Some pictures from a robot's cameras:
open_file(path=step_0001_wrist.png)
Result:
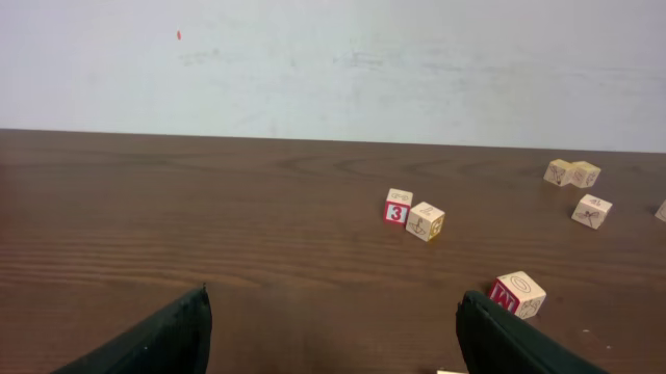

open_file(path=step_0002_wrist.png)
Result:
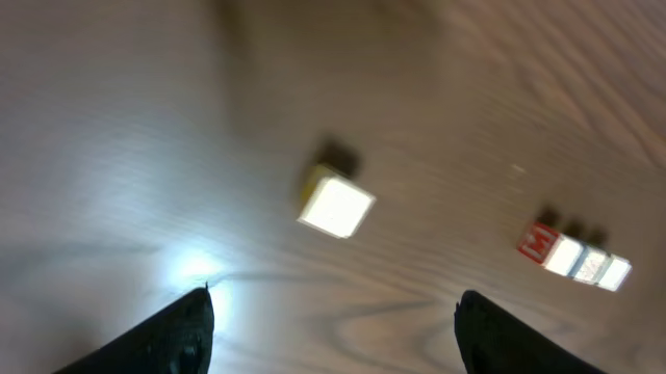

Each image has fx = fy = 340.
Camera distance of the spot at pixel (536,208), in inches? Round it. about 11 in
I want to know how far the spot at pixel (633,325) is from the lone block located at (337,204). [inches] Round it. about 18 in
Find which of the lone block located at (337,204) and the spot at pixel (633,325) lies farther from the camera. the spot at pixel (633,325)
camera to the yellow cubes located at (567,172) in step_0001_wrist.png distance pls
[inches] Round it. about 20 in
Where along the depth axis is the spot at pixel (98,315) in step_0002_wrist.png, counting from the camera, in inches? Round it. about 8 in
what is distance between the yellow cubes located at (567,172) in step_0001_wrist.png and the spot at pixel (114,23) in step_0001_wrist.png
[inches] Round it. about 29 in
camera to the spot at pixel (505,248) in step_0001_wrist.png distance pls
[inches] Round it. about 15 in
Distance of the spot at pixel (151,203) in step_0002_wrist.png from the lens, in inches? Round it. about 8 in
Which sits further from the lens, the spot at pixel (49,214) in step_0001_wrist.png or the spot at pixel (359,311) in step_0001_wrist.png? the spot at pixel (49,214) in step_0001_wrist.png
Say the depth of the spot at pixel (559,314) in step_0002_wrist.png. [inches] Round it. about 14 in
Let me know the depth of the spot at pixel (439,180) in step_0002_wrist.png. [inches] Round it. about 10 in
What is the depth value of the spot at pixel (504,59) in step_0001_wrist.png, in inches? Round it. about 22 in
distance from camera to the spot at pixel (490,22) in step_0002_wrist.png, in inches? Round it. about 9 in
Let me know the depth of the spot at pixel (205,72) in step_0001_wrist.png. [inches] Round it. about 22 in
